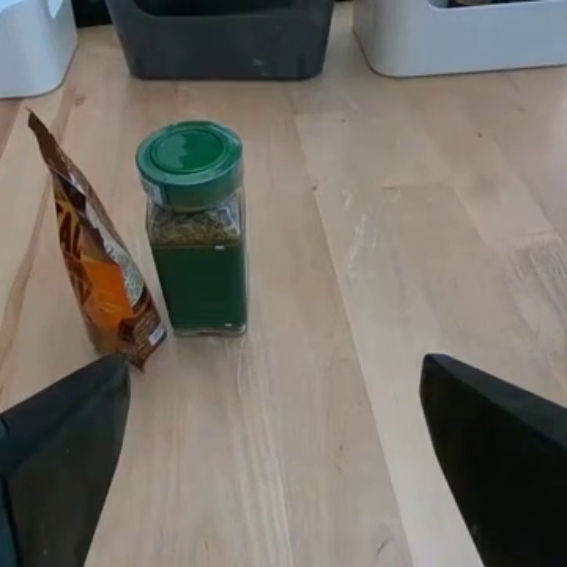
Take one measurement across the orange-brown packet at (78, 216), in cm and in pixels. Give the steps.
Real size: about 13.0 cm
Opposite edges: (37, 116), (141, 368)
Apparent size = sqrt((141 - 37)^2 + (368 - 116)^2) = 273 px
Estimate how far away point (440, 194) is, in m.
0.342
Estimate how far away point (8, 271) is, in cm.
32.2
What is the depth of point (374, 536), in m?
0.211
